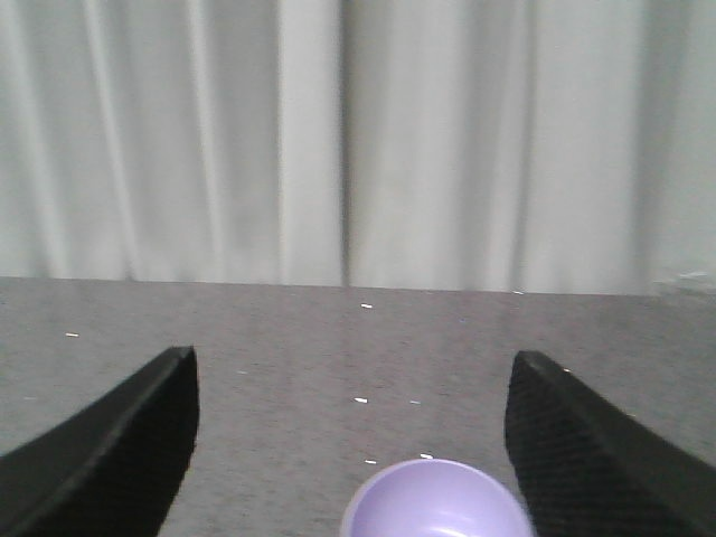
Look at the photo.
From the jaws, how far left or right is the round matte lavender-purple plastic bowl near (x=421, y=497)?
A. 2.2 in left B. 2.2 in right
B
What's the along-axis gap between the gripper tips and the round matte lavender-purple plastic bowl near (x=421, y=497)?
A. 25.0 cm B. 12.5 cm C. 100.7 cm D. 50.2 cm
A
